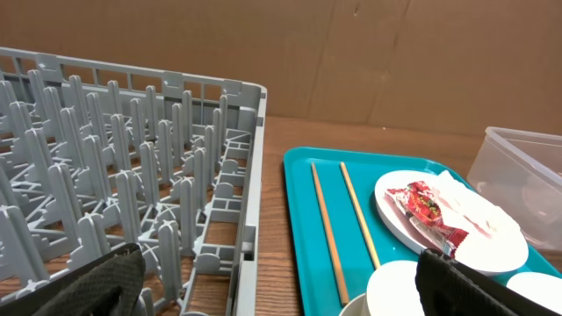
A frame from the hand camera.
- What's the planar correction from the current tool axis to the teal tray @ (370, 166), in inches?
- 5.9 inches to the right; 6.1 inches down.
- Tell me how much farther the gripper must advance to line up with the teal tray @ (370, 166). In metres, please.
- 0.362 metres.
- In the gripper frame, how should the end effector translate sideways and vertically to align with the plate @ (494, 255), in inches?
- 10.0 inches to the right; 7.1 inches down.
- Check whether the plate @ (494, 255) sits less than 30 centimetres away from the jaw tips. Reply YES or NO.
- NO.
